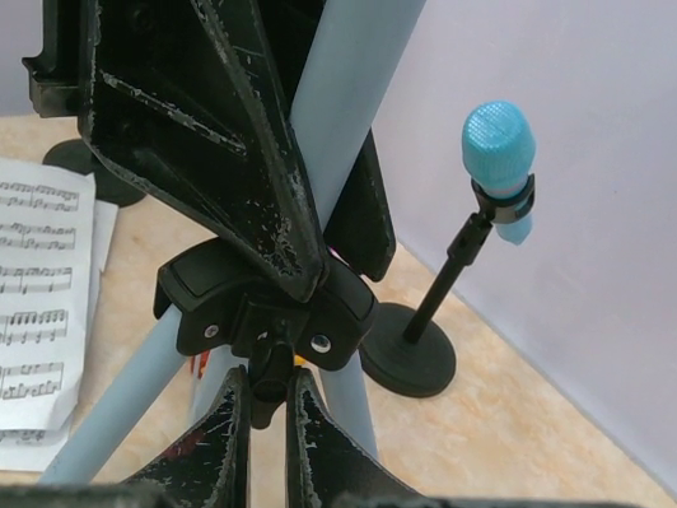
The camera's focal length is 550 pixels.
Measuring the gap starting at the gripper and ending at the blue microphone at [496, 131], which direction would the ruler point, from the camera's view, left or right?
right
When listing objects in order starting from the image's right edge, does the blue microphone come after or before the gripper?
before
